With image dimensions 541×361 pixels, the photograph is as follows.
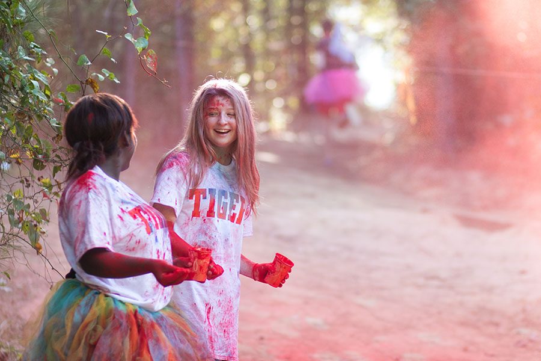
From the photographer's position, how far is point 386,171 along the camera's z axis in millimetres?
23812

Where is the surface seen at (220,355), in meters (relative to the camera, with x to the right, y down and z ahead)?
(-0.18, 0.64, 4.93)

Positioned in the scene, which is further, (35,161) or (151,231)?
(35,161)

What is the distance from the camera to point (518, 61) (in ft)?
69.6

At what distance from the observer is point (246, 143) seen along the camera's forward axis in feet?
17.1

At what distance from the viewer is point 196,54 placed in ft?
86.6

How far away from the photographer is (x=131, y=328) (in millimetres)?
3914

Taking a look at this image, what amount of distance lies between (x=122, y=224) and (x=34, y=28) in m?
2.80

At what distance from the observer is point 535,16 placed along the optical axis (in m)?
20.5

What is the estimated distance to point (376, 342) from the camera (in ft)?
29.8

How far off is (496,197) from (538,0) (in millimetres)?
3260

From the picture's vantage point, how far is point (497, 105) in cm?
2245

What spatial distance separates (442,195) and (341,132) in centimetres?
1348

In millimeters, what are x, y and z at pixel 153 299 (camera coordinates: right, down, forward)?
(-362, 367, 4176)

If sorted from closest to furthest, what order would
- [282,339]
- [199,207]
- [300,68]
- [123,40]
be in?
[199,207], [282,339], [123,40], [300,68]

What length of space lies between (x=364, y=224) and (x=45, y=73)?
1152cm

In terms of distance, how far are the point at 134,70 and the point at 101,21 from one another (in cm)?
209

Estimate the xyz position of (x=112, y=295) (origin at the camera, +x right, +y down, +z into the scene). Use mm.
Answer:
(-466, 337, 3967)

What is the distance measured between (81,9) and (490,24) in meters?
6.96

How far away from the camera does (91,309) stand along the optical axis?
3.87 meters

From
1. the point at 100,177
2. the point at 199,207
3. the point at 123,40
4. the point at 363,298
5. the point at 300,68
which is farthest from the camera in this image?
the point at 300,68

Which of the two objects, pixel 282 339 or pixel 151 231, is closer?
pixel 151 231

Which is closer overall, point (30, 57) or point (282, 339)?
point (30, 57)
